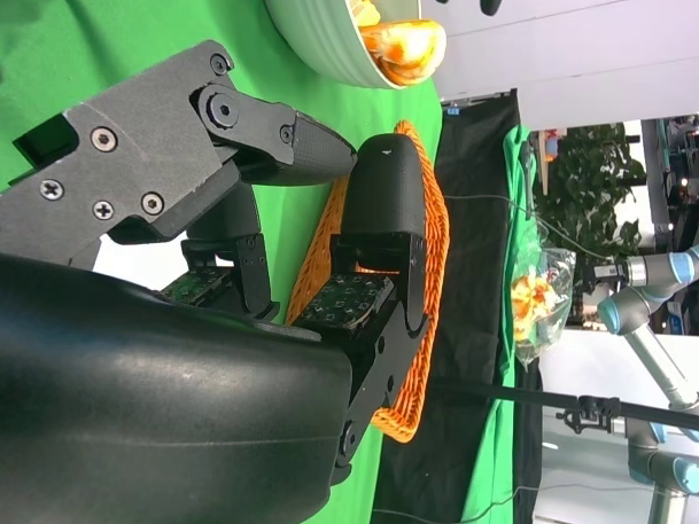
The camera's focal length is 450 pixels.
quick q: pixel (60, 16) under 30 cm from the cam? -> Yes
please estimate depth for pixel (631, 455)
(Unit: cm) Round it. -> 120 cm
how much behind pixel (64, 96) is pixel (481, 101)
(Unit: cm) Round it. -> 103 cm
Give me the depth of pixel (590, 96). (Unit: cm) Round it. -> 244 cm
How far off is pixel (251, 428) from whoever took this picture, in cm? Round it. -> 9 cm
